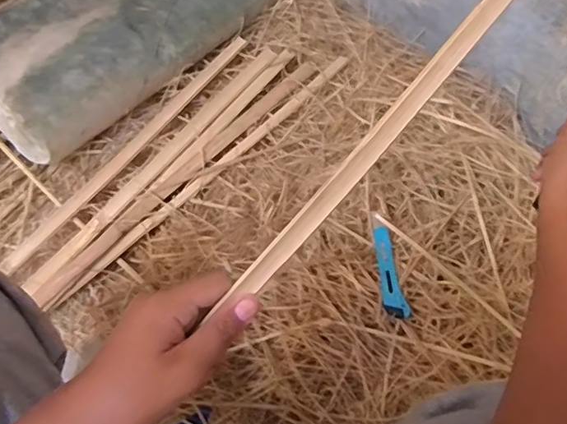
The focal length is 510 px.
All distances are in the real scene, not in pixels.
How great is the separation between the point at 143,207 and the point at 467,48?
640mm

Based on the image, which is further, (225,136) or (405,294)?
(225,136)

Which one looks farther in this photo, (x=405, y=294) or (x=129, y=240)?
(x=129, y=240)

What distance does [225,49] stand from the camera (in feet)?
3.36

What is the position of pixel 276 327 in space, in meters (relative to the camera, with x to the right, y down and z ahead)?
(-0.011, 0.174, 0.773)

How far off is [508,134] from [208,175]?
0.48 meters

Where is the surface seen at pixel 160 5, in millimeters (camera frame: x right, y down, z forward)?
(-233, -389, 958)

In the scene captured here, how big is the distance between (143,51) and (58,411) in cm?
74.2

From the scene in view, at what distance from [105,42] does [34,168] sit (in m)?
0.27

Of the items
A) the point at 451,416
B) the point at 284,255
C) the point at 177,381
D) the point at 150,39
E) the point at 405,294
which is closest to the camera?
the point at 177,381

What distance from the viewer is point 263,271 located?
1.172 ft

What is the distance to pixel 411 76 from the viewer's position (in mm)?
876

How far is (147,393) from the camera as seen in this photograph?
0.31 metres

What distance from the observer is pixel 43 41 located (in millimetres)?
931

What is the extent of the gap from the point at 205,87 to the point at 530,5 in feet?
1.85

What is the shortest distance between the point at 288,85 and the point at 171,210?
318 millimetres

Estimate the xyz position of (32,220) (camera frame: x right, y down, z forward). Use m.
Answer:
(-0.449, 0.015, 0.901)

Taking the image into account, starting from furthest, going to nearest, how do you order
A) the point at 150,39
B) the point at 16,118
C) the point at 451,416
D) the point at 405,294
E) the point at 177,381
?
1. the point at 150,39
2. the point at 16,118
3. the point at 405,294
4. the point at 451,416
5. the point at 177,381

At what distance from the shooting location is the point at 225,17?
99.6 cm

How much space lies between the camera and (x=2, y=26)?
0.94m

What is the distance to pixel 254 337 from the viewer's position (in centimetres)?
76.1

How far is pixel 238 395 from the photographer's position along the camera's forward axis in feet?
2.47

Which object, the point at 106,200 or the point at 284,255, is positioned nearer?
the point at 284,255
